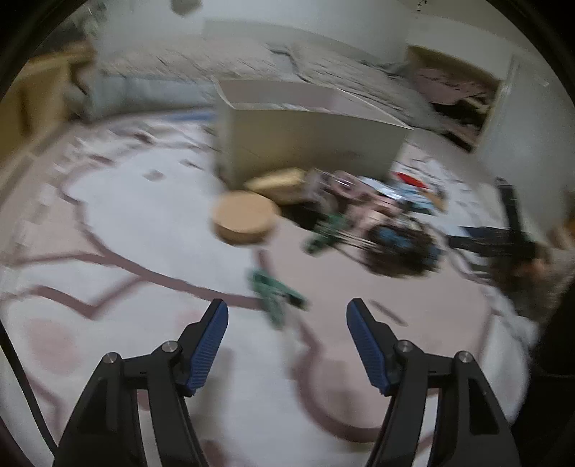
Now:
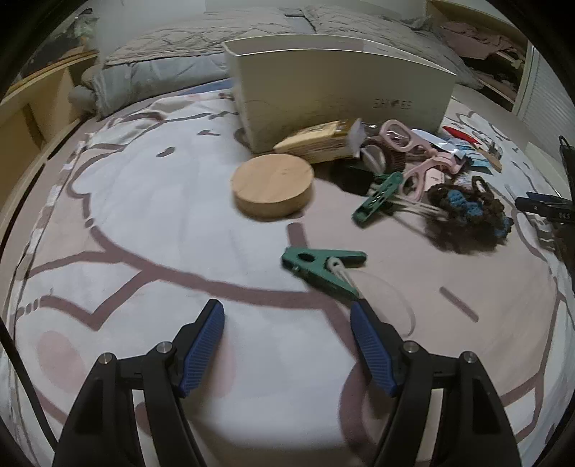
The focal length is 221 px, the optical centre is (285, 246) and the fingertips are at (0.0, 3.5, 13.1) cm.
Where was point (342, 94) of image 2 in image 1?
[306, 146]
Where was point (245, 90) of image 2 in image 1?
[233, 138]
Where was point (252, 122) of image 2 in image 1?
[234, 165]
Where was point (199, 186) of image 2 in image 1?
[184, 211]
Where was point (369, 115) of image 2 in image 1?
[326, 164]
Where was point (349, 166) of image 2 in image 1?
[304, 207]
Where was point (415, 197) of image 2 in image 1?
[356, 234]
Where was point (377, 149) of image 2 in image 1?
[329, 194]
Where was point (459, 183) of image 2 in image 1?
[395, 223]
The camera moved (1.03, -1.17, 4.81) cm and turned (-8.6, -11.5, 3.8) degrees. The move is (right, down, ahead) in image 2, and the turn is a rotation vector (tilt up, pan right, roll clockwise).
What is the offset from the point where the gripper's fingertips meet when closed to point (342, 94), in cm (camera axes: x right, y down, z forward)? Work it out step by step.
Match in image 1: (306, 146)
Lens distortion: too large to triangulate
Estimated depth ~ 18.8 cm
Right of the camera ~ 6.0 cm
Down from the camera ~ -16.0 cm
From the fingertips = (right, down, depth) - fingertips = (6.0, -16.0, 18.8) - (0.0, 3.5, 13.1) = (6.0, -19.5, 5.7) cm
Between the fingers? no
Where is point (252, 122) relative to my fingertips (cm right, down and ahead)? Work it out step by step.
Match in image 1: (234, 165)
Lens distortion: too large to triangulate
Estimated depth ~ 19.5 cm
Right of the camera ~ -3.3 cm
Down from the camera ~ -12.4 cm
From the fingertips = (right, down, depth) - fingertips = (-3.3, -12.4, 19.5) - (0.0, 3.5, 13.1) = (-3.3, -15.9, 6.4) cm
Between the fingers? no
